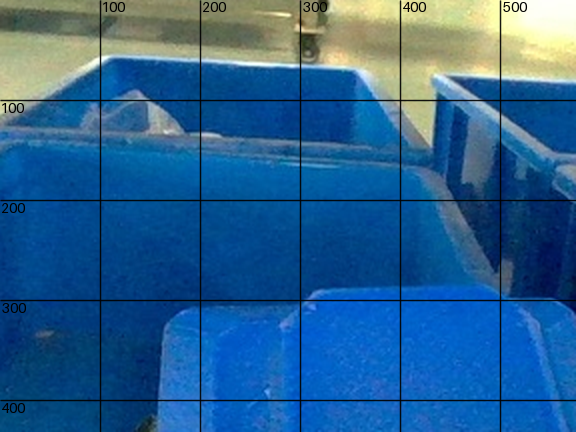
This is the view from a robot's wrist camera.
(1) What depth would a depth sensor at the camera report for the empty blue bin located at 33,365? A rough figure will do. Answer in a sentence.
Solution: The distance from the camera to the empty blue bin located at 33,365 comes out to 0.59 m.
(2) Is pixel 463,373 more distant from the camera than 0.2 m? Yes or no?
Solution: No
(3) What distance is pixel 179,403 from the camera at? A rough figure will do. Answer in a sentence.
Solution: Looking through the camera, pixel 179,403 is about 0.07 m away.
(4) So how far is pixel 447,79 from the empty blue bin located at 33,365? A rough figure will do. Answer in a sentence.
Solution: The distance from pixel 447,79 to the empty blue bin located at 33,365 is 0.66 m.
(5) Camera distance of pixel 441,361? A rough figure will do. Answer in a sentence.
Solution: Measured from the camera, pixel 441,361 is 0.07 m away.
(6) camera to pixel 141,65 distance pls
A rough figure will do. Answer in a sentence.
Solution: Looking through the camera, pixel 141,65 is about 1.05 m away.
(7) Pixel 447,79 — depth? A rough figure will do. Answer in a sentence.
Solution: Pixel 447,79 appears at a camera distance of 1.04 m.
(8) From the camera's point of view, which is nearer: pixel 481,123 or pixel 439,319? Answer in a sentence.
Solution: Of pixel 481,123 and pixel 439,319, the one in front from the camera's view is pixel 439,319.
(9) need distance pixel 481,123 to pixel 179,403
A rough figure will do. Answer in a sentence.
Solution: Measured point to point, pixel 481,123 and pixel 179,403 are 0.78 m apart.
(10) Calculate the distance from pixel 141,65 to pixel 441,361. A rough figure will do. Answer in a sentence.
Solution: Measured point to point, pixel 141,65 and pixel 441,361 are 1.02 m apart.
